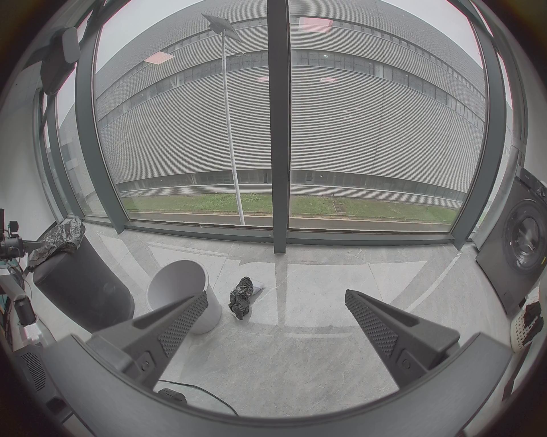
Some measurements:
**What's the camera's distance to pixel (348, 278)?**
0.652 m

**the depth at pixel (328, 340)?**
0.432 m

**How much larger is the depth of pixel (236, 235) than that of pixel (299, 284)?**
0.241 m

